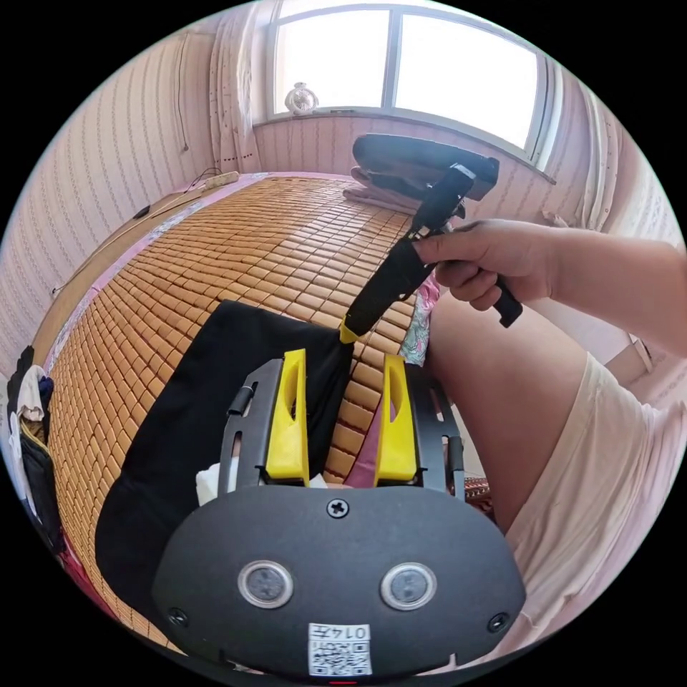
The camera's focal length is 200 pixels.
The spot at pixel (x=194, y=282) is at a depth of 297mm.
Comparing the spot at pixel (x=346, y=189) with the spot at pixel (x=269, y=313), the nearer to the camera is the spot at pixel (x=269, y=313).
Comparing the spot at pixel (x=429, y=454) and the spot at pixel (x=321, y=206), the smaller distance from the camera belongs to the spot at pixel (x=429, y=454).
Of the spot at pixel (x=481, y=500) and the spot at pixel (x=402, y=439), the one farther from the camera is the spot at pixel (x=481, y=500).
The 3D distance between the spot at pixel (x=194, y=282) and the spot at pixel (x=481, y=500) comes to 621mm.
